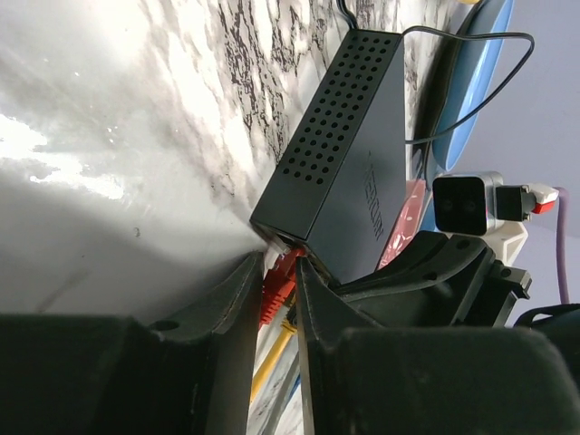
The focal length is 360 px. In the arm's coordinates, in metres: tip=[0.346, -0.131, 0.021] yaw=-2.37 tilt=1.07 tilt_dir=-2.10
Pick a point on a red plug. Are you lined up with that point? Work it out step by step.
Red plug: at (275, 290)
Going straight down, the gripper lands at: (277, 266)
Error right in the picture: about -0.004 m
Error up in the picture: about -0.009 m
Picture right, in the arm's axes = (cos(yaw), sin(yaw)) = (cos(-2.37), sin(-2.37)) = (-0.717, -0.697)
Picture up, in the arm's axes = (-sin(yaw), cos(yaw)) = (0.697, -0.717)
Move = error right * picture right + error up * picture up = -0.004 * (-0.717, -0.697) + (-0.009) * (0.697, -0.717) = (-0.003, 0.009) m
New position = tip + move = (0.346, -0.131) + (-0.003, 0.009) = (0.343, -0.122) m
Distance to move = sqrt((-0.003)^2 + 0.009^2) = 0.009 m
Lined up (within 0.02 m)? 0.009 < 0.02, so yes
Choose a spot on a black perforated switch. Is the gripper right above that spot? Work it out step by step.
Black perforated switch: at (349, 154)
Going straight down, the gripper lands at: (277, 266)
Error right in the picture: about 0.034 m
Error up in the picture: about 0.041 m
Picture right, in the arm's axes = (cos(yaw), sin(yaw)) = (cos(-2.37), sin(-2.37)) = (-0.717, -0.697)
Picture up, in the arm's axes = (-sin(yaw), cos(yaw)) = (0.697, -0.717)
Move = error right * picture right + error up * picture up = 0.034 * (-0.717, -0.697) + 0.041 * (0.697, -0.717) = (0.004, -0.053) m
New position = tip + move = (0.346, -0.131) + (0.004, -0.053) = (0.350, -0.184) m
Distance to move = sqrt(0.004^2 + (-0.053)^2) = 0.053 m
Lined up (within 0.02 m)? 0.053 >= 0.02, so no
